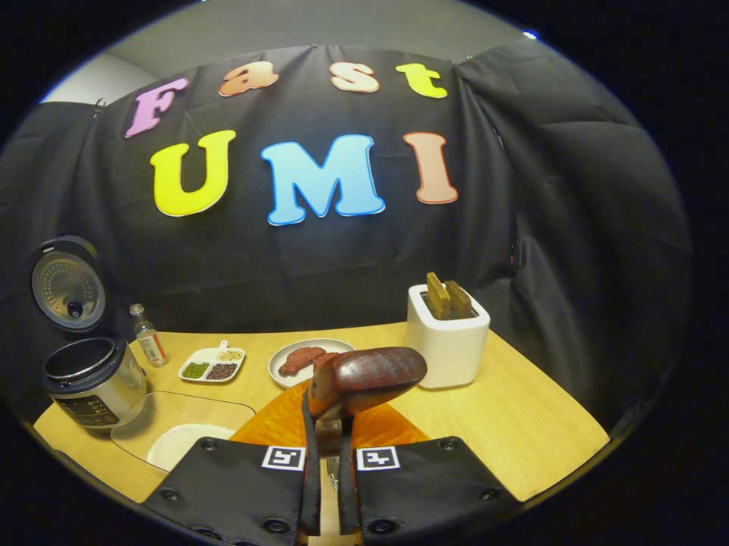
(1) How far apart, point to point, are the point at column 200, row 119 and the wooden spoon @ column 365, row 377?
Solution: They're about 98.5 cm apart.
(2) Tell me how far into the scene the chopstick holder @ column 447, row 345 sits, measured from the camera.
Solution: Depth: 35.5 cm.
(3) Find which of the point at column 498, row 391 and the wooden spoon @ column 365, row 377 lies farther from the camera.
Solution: The farther one is the point at column 498, row 391.
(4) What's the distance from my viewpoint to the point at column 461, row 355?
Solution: Somewhere near 35.9 cm.
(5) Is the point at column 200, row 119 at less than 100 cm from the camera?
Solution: yes
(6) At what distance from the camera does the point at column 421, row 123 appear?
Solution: About 70.3 cm from the camera.
